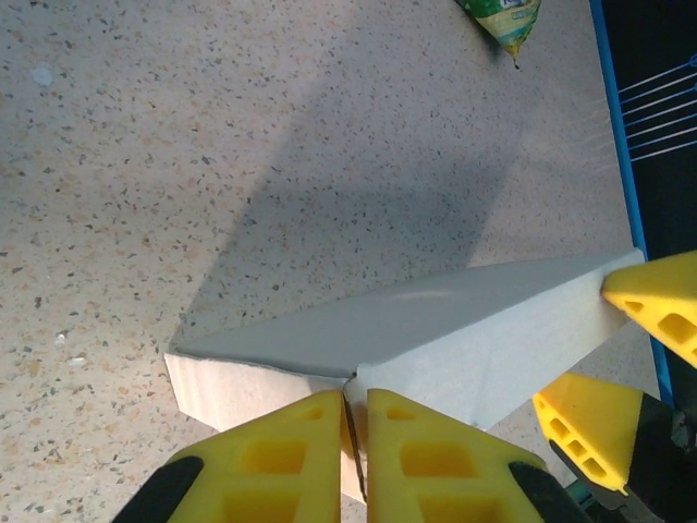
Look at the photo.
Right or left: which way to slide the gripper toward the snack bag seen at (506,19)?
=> right
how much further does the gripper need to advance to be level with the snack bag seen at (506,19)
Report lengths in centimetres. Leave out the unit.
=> 36.2
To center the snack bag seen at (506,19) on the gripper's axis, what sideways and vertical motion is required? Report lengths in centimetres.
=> right by 13.2, then up by 9.5
